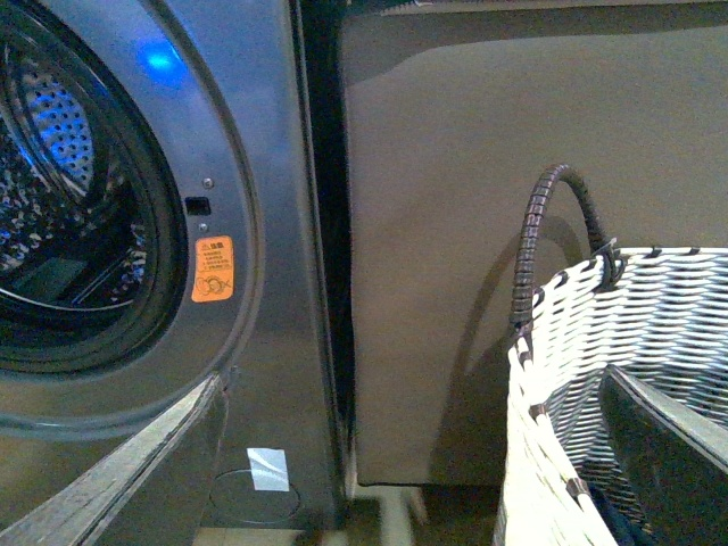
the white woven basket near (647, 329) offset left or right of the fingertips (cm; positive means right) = 23.6
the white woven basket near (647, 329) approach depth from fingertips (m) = 0.240
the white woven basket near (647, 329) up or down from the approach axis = down
